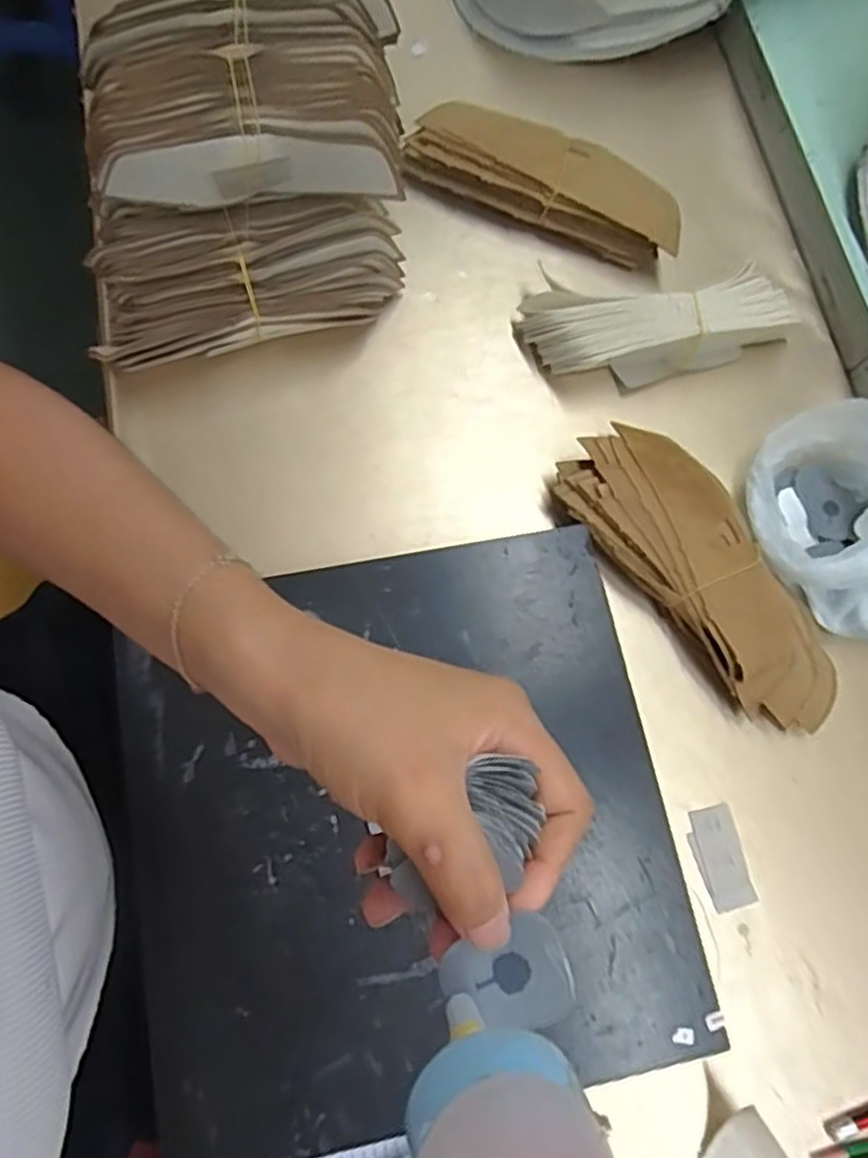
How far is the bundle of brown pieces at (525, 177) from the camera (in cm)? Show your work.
Endpoints: (408, 132), (680, 240)
Physical span ≈ 22.0 cm
Span in pixels = sqrt((680 - 408)^2 + (240 - 132)^2) = 293 px
Focal length ≈ 720 px
Depth = focal length * physical span / span in pixels = 720 * 22.0 / 293 = 54.1 cm
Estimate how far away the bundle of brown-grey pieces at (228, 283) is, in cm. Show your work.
Endpoints: (95, 289), (403, 275)
Physical span ≈ 21.2 cm
Span in pixels = sqrt((403 - 95)^2 + (289 - 275)^2) = 308 px
Depth = focal length * physical span / span in pixels = 720 * 21.2 / 308 = 49.6 cm
